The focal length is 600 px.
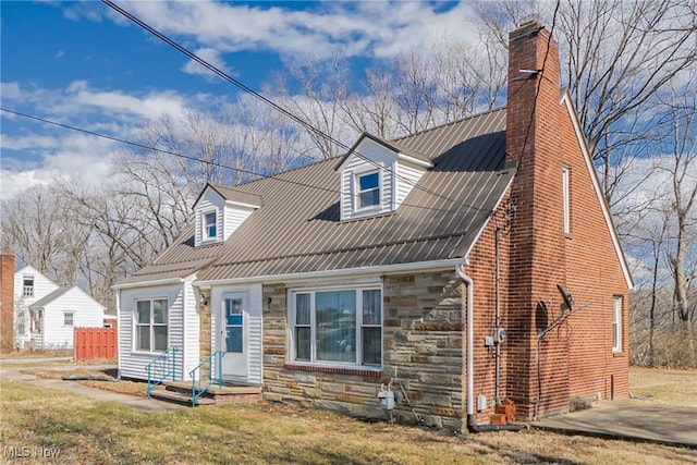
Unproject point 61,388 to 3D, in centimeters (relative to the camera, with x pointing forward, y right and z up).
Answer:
(1593, -763, -414)

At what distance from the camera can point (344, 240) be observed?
41.6 feet

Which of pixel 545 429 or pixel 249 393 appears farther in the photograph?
pixel 249 393

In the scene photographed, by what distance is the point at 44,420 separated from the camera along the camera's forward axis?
10578 mm

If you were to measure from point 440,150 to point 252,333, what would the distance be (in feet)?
19.6

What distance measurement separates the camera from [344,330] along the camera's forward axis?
39.1 feet

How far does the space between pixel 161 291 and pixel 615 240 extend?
11729mm

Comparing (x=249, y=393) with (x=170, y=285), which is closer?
(x=249, y=393)

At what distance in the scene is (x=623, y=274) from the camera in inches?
588

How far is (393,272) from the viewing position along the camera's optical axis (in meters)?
10.9

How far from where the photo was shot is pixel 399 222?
1201 centimetres

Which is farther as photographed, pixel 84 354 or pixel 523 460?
pixel 84 354

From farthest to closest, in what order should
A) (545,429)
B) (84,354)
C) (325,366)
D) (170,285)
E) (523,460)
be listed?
(84,354) > (170,285) > (325,366) > (545,429) > (523,460)

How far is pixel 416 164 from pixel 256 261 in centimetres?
439

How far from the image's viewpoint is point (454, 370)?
9.84 m

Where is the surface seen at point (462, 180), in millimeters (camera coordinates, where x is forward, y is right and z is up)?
(12000, 2279, 1047)

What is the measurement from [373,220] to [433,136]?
3040 millimetres

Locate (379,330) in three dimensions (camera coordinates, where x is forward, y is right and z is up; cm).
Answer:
(1128, 58, -184)

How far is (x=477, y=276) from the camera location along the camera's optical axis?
10.3 meters

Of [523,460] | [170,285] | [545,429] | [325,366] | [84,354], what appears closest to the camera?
[523,460]

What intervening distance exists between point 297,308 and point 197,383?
3598 millimetres

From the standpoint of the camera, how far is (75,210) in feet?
137

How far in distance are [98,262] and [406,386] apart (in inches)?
2031
